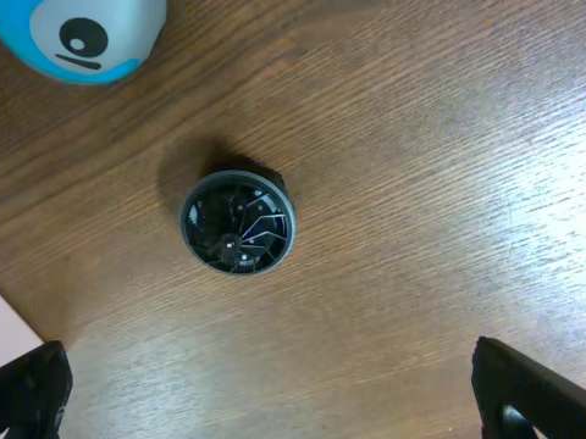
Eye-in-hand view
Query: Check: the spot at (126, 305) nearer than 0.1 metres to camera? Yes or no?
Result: No.
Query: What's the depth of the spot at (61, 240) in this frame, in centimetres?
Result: Roughly 21.1 centimetres.
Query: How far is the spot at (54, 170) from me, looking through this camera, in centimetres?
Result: Roughly 19.2 centimetres.
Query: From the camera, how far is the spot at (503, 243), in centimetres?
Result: Roughly 20.0 centimetres.
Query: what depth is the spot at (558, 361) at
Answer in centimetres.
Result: Roughly 23.0 centimetres.
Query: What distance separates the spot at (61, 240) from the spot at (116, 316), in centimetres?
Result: Roughly 5.6 centimetres.
